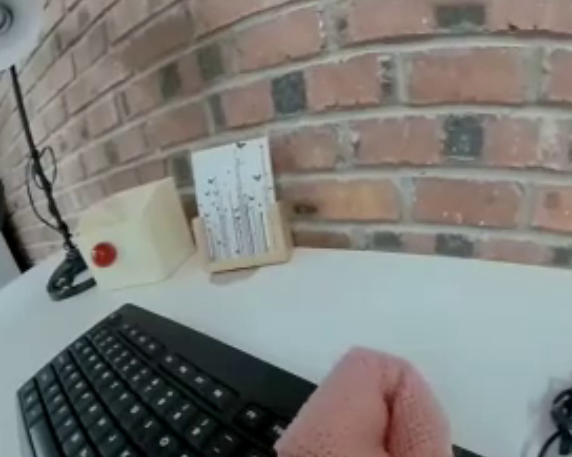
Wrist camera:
<question>What is the depth value of the spot at 358,316? Reply in plain English.</question>
<answer>From where the picture was taken, the spot at 358,316 is about 23.0 cm away.</answer>
<question>What is the depth value of the spot at 514,129? Reply in plain English.</question>
<answer>From where the picture was taken, the spot at 514,129 is about 23.3 cm away.</answer>
<question>What is the depth value of the spot at 141,104? Reply in plain English.</question>
<answer>From where the picture was taken, the spot at 141,104 is about 48.1 cm away.</answer>
<question>What is the depth value of the spot at 192,321? Reply in plain English.</question>
<answer>From where the picture was taken, the spot at 192,321 is about 29.3 cm away.</answer>
<question>What is the depth value of the spot at 165,396? Reply in plain English.</question>
<answer>From where the picture was taken, the spot at 165,396 is about 16.9 cm away.</answer>
<question>What is the depth value of the spot at 312,224? Reply in plain English.</question>
<answer>From where the picture was taken, the spot at 312,224 is about 39.2 cm away.</answer>
<question>Work out how far the spot at 505,171 is from the camera's viewpoint. Reply in plain English.</question>
<answer>The spot at 505,171 is at a depth of 24.8 cm.</answer>
